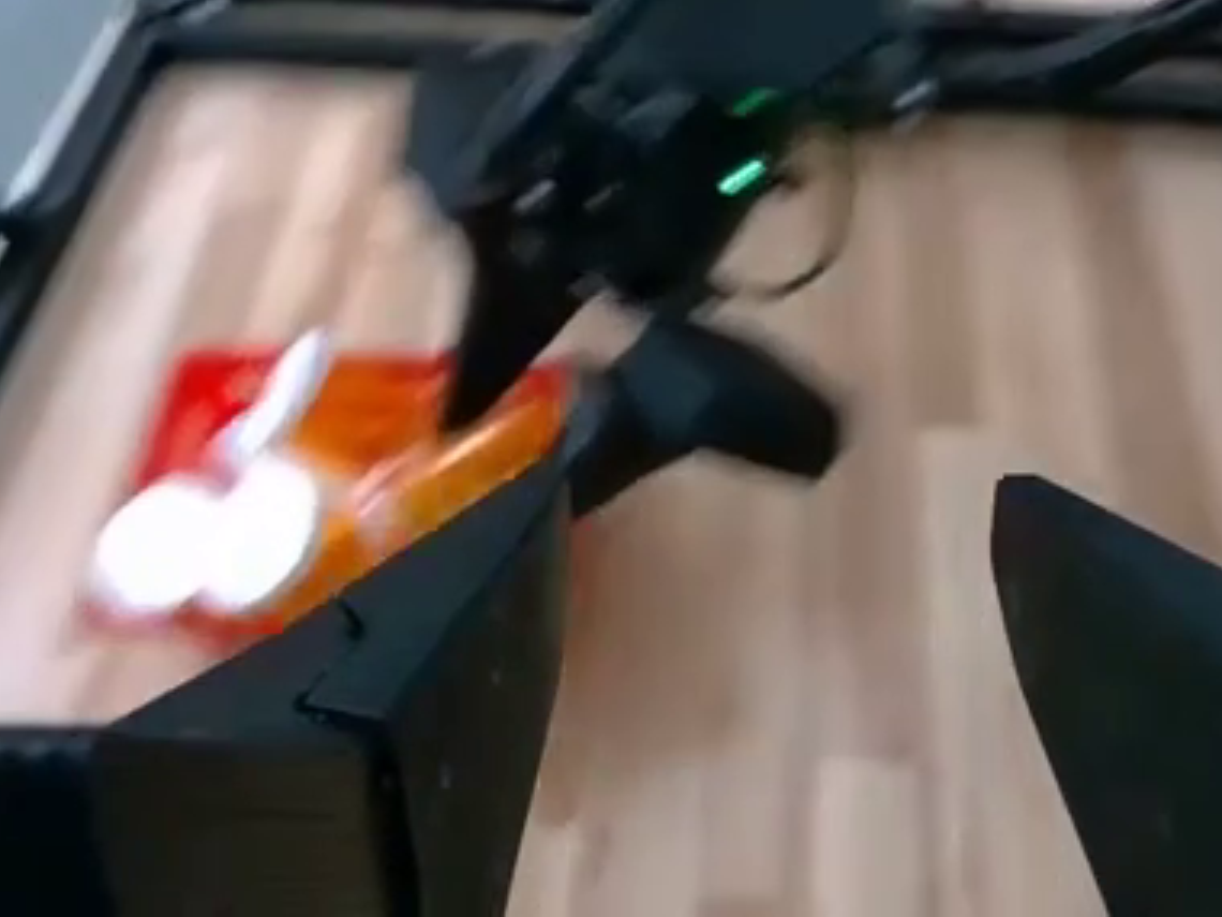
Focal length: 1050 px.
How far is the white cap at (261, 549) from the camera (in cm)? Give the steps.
Actual size ~ 4.9 cm
Opposite edges: (243, 613), (288, 462)
Apparent size = sqrt((288 - 243)**2 + (613 - 462)**2) = 158 px
Distance from the camera = focal length * actual size / apparent size = 1050 * 4.9 / 158 = 32.6 cm
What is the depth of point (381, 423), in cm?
41.0
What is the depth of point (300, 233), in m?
0.52
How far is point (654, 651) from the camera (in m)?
0.41
